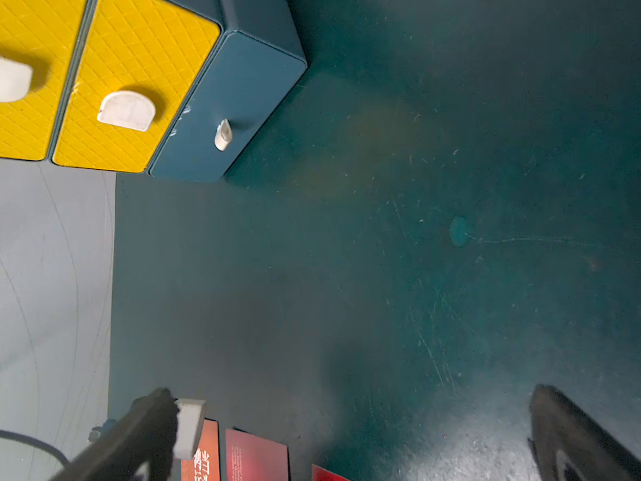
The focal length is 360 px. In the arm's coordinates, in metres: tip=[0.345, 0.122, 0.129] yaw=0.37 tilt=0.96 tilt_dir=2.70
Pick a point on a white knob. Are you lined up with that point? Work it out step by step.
White knob: pixel (224, 135)
Spot straight below the gripper: (517, 349)
Error right in the image ~ -0.217 m
Error up in the image ~ 0.144 m
Image right, in the arm's axes = (cos(yaw), sin(yaw)) = (cos(0.37), sin(0.37)) = (0.932, 0.362)
Image up, in the arm's axes = (-sin(yaw), cos(yaw)) = (-0.362, 0.932)
Move = error right * image right + error up * image up = -0.217 * (0.932, 0.362) + 0.144 * (-0.362, 0.932) = (-0.254, 0.056) m
Goal = tip + move = (0.345, 0.122) + (-0.254, 0.056) = (0.091, 0.178) m
Length of the move = sqrt((-0.254)**2 + 0.056**2) = 0.260 m
Lined up (within 0.02 m)? 0.260 >= 0.02, so no
